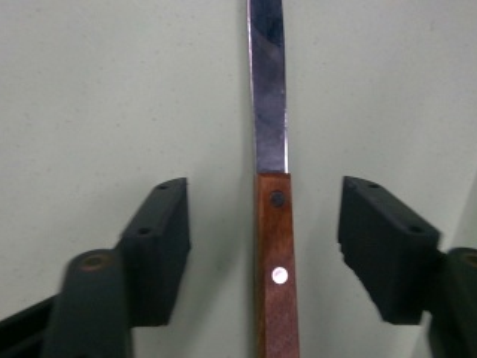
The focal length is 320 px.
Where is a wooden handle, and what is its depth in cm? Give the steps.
Location: (276, 287)
Edge pixels: (256, 266), (295, 264)
Span in the image = √((295 - 256)² + (266 - 264)²) = 39 px
True span ≈ 1.2 cm
Distance = focal length · true span / span in the image = 320 · 1.2 / 39 = 9.8 cm
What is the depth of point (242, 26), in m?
0.138
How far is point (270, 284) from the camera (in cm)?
9.8
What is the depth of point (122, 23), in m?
0.127
